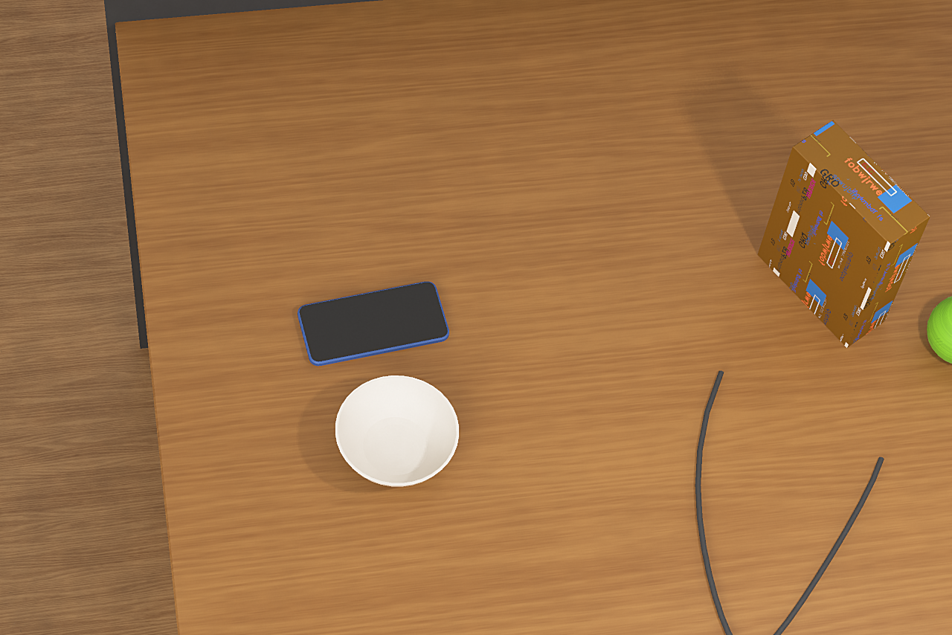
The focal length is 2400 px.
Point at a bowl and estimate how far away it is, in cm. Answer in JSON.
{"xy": [396, 430], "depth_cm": 259.4}
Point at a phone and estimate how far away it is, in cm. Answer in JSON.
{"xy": [372, 323], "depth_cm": 265.3}
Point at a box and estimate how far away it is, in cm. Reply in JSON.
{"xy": [841, 233], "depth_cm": 256.7}
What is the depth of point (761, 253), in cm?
273.3
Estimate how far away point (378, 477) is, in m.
2.55
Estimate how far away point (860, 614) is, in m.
2.53
